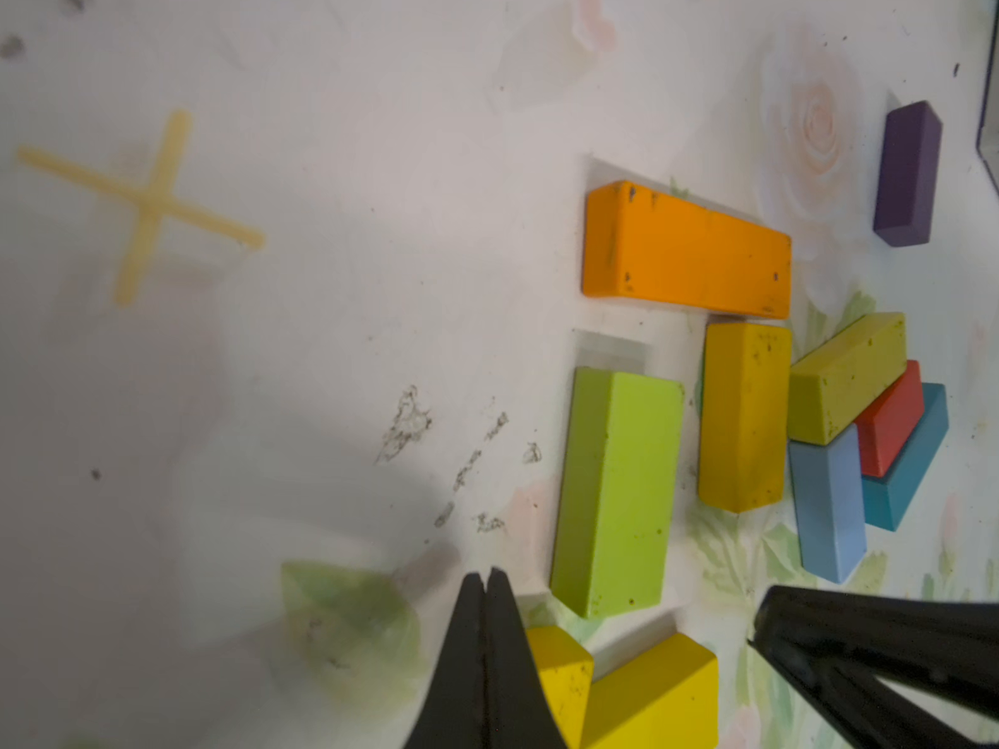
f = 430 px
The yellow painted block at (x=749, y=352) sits 0.14 m from the camera.
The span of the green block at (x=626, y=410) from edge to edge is 0.03 m.
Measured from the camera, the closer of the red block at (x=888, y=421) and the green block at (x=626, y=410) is the green block.
